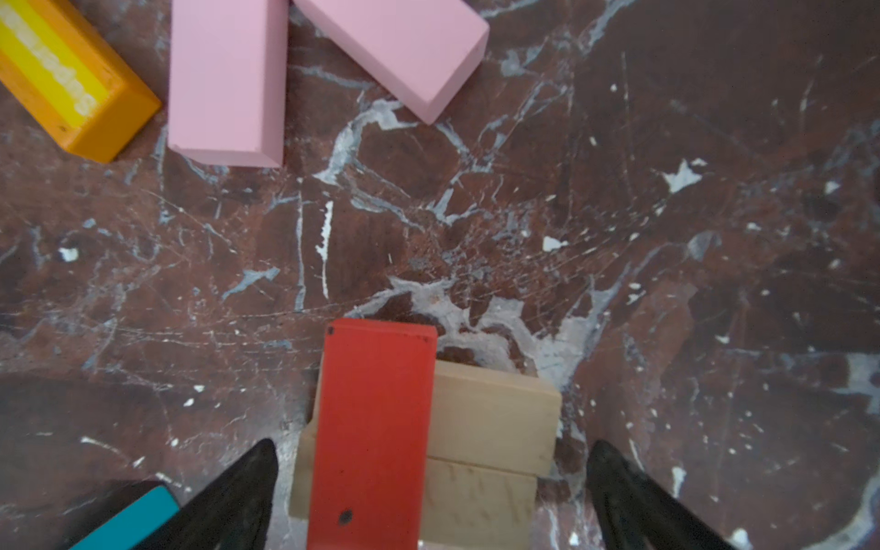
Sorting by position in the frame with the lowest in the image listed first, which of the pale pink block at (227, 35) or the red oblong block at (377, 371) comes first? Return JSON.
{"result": "the red oblong block"}
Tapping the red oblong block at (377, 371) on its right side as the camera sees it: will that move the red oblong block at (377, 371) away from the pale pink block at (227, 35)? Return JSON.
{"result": "no"}
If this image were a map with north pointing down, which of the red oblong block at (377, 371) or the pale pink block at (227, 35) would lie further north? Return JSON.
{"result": "the red oblong block"}
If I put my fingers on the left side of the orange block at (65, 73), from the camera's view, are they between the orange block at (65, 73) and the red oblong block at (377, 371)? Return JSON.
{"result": "no"}
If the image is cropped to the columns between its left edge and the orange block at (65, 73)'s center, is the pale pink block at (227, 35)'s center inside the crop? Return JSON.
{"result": "no"}
